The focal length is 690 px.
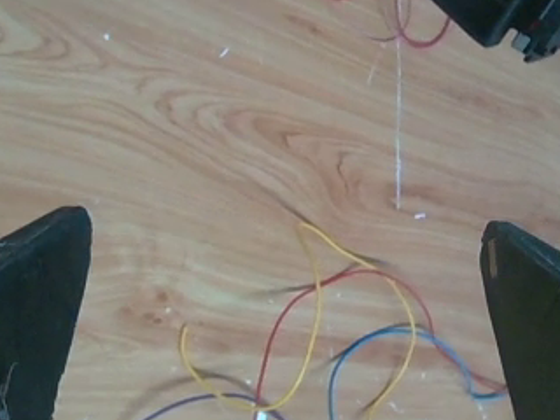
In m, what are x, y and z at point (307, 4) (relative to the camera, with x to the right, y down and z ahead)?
(0.016, -0.120, 0.389)

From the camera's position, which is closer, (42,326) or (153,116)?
(42,326)

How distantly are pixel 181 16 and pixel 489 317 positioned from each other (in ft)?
0.937

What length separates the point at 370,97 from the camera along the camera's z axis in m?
0.414

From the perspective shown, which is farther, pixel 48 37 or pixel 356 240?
pixel 356 240

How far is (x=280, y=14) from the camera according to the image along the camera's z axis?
0.378 metres

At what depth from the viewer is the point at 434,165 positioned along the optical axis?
444 mm

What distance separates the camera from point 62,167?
1.014 ft

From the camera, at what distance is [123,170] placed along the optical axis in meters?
0.325

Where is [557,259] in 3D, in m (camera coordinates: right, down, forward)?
(0.046, 0.008, 0.114)

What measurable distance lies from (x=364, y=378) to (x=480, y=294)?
11.1cm

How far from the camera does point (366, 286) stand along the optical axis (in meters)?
0.409

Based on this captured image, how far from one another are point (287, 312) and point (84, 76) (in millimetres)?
163

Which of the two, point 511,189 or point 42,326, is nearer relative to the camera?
point 42,326

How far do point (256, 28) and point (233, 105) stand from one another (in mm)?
46

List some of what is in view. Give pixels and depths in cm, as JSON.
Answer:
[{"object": "thin pale strip", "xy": [398, 167], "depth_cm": 42.6}]

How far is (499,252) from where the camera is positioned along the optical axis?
0.138m

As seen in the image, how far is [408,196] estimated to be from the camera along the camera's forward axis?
16.93 inches
